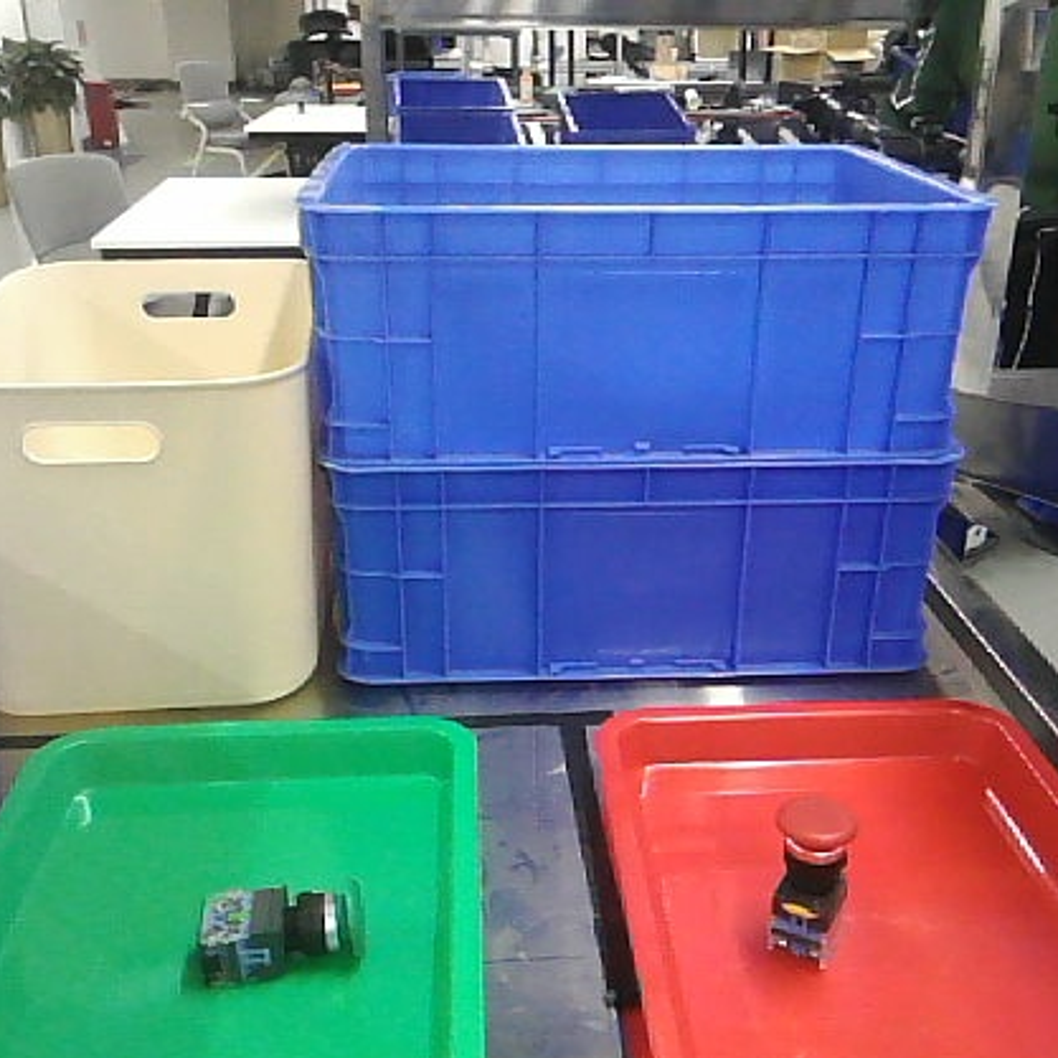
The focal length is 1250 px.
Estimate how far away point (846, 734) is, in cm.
77.9
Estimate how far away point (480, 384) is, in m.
0.785
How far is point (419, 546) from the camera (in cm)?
82.5
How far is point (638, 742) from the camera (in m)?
0.772
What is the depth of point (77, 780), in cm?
74.6
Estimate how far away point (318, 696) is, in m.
0.865
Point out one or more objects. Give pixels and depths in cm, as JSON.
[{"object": "red mushroom push button", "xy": [815, 830], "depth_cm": 59.6}, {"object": "green mushroom push button", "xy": [242, 932], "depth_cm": 60.7}, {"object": "cream plastic storage basket", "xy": [115, 473], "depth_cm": 75.0}, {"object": "red plastic tray", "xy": [990, 975], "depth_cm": 61.7}, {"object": "green plastic tray", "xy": [62, 1011], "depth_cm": 59.8}]
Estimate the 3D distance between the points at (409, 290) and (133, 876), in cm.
37.7
